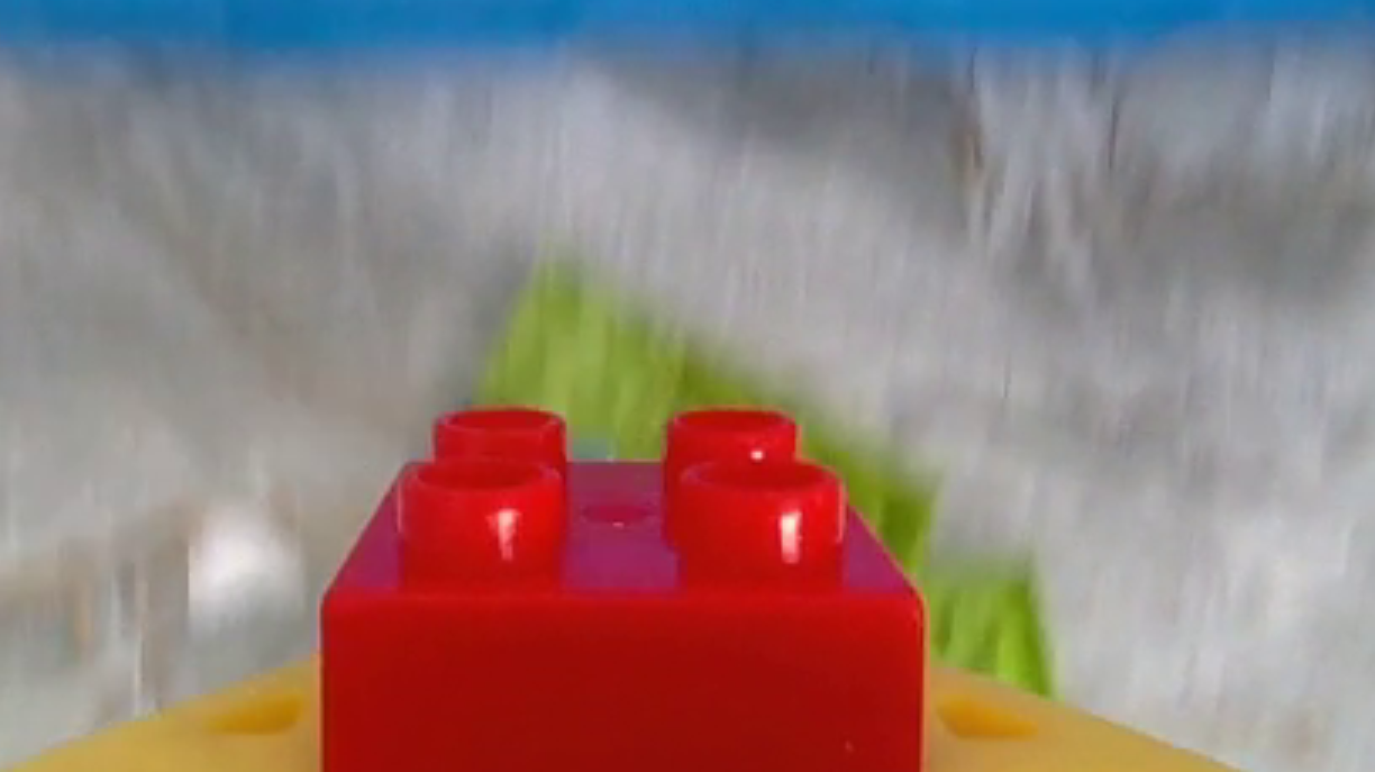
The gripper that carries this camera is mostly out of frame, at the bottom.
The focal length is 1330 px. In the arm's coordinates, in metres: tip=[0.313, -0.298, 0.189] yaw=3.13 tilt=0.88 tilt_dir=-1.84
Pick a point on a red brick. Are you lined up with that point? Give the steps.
Red brick: at (615, 746)
Going straight down, the gripper lands at: (614, 735)
Error right in the picture ≈ -0.009 m
Error up in the picture ≈ -0.002 m
Picture right, in the arm's axes = (cos(yaw), sin(yaw)) = (cos(3.13), sin(3.13)) = (-1.000, 0.012)
Picture up, in the arm's axes = (-sin(yaw), cos(yaw)) = (-0.012, -1.000)
Move = error right · picture right + error up · picture up = -0.009 · (-1.000, 0.012) + (-0.002) · (-0.012, -1.000) = (0.009, 0.002) m
Target = tip + move = (0.313, -0.298) + (0.009, 0.002) = (0.322, -0.296) m
Length of the move = √(0.009² + 0.002²) = 0.009 m
Lined up (within 0.02 m)? 0.009 < 0.02, so yes
